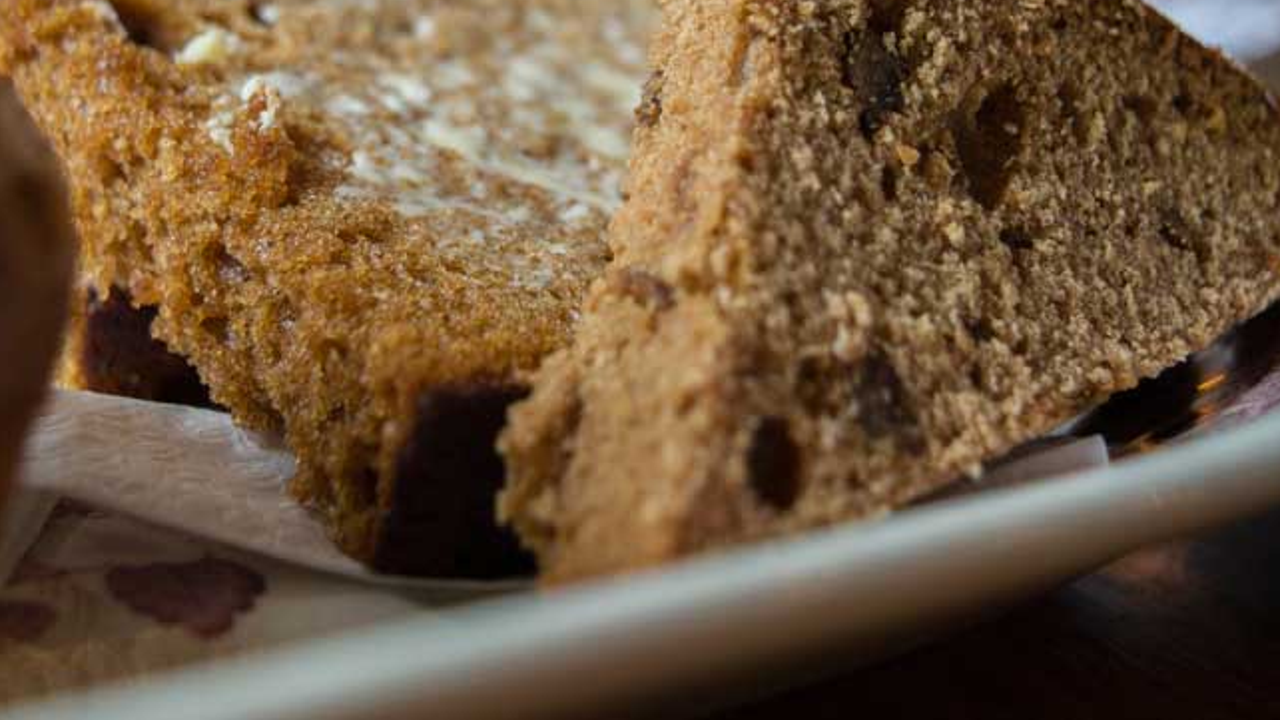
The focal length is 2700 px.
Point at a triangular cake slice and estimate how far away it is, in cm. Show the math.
Position in the image: (900, 212)
Endpoints: (501, 443), (1195, 44)
Size in the image = √((1195 - 501)² + (443 - 44)²) = 801 px
Real size ≈ 6.3 cm
Depth = focal length · real size / size in the image = 2700 · 6.3 / 801 = 21.2 cm
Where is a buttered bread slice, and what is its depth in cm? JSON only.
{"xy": [343, 190], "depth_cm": 23.8}
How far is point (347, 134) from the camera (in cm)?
24.7
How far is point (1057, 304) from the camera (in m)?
0.217
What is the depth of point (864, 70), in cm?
21.4
